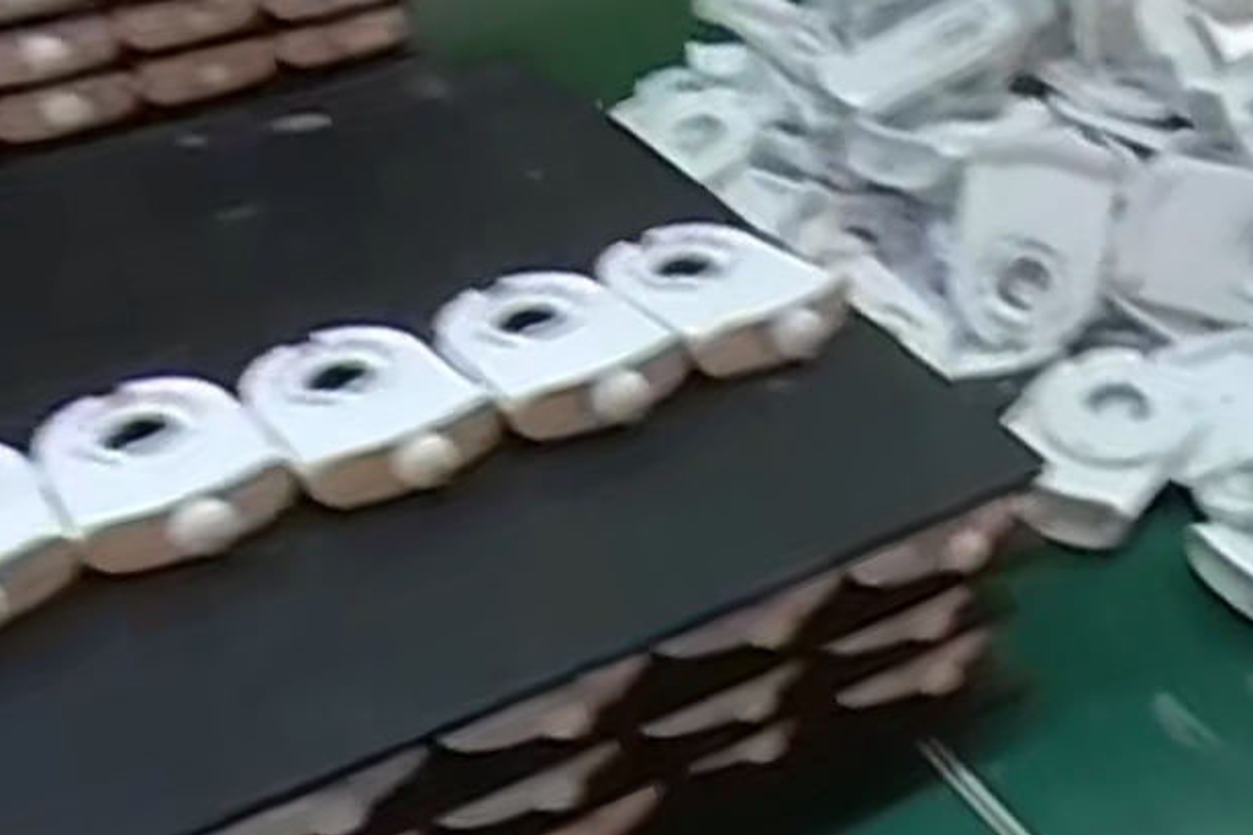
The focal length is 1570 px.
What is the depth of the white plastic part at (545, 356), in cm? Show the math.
Edges: (437, 350), (685, 350)
Actual size ≈ 7.5 cm
Apparent size = 685 - 437 = 248 px
Distance from the camera = focal length · actual size / apparent size = 1570 · 7.5 / 248 = 47.5 cm
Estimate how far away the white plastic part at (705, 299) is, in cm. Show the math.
Edges: (605, 249), (821, 348)
Actual size ≈ 7.5 cm
Apparent size = √((821 - 605)² + (348 - 249)²) = 238 px
Distance from the camera = focal length · actual size / apparent size = 1570 · 7.5 / 238 = 49.5 cm
